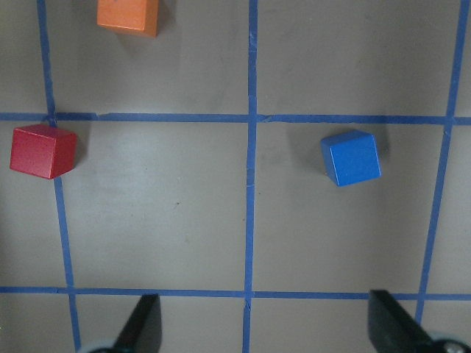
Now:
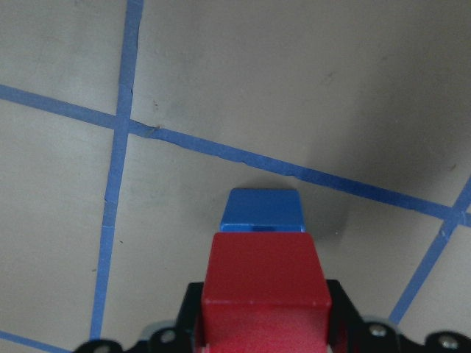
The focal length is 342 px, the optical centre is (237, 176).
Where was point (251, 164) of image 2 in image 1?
[328, 121]
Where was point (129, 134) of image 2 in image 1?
[257, 123]
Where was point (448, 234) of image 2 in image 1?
[449, 133]
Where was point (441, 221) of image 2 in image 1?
[443, 126]
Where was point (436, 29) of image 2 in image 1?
[405, 26]
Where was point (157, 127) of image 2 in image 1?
[273, 114]
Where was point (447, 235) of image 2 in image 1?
[449, 133]
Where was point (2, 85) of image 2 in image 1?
[181, 114]
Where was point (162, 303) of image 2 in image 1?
[290, 231]
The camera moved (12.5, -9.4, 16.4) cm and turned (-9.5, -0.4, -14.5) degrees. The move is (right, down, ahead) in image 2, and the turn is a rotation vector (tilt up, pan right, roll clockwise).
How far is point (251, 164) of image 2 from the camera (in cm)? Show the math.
Match in image 1: (328, 121)
Lens distortion: small
Without the rotation = (328, 121) rotated by (9.5, 0.4, 14.5) degrees = (352, 87)
Disparity in x = 352 - 251 = 101 px
Pixels from centre = 352 - 237 = 115 px
Depth = (focal length * move right - pixels from centre * move ahead) / disparity = (342 * 12.5 - 115 * 16.4) / 101 = (4275 - 1886) / 101 = 2389 / 101 = 23.7 cm
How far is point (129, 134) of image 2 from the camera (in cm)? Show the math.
Match in image 1: (257, 123)
Lens distortion: small
Without the rotation = (257, 123) rotated by (9.5, 0.4, 14.5) degrees = (281, 71)
Disparity in x = 281 - 129 = 152 px
Pixels from centre = 281 - 237 = 44 px
Depth = (focal length * move right - pixels from centre * move ahead) / disparity = (342 * 12.5 - 44 * 16.4) / 152 = (4275 - 721.6) / 152 = 3553.4 / 152 = 23.4 cm
